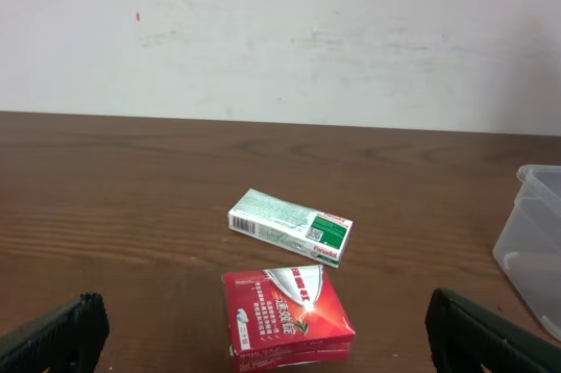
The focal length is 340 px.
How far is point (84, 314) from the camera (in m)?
0.089
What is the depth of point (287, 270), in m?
0.277
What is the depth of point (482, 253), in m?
0.350
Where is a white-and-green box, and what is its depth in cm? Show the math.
Pixel: (299, 228)
Edges: (233, 207), (345, 244)
Apparent span = √((345 − 233)² + (244 − 207)²) = 118 px
Real span ≈ 11.7 cm
Distance = focal length × real span / apparent span = 340 × 11.7 / 118 = 33.7 cm
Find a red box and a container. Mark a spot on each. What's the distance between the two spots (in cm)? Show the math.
Red box: pixel (290, 326), depth ≈ 23.3 cm
Container: pixel (542, 246), depth ≈ 28.2 cm
Difference in the image plane ≈ 22.2 cm
Depth difference = 28.2 − 23.3 = 4.9 cm
Distance = √(difference in the image plane² + depth difference²) = √(22.2² + 4.9²) = 22.7 cm
